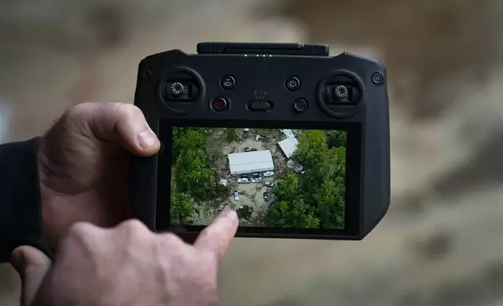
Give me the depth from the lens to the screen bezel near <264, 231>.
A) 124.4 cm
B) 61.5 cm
B

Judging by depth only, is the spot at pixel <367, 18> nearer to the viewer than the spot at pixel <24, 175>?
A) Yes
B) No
B

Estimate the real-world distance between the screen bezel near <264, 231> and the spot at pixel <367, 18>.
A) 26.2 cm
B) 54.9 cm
A

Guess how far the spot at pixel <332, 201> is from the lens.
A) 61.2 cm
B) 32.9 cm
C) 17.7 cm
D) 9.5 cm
A

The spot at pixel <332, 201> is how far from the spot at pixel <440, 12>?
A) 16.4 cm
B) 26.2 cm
B

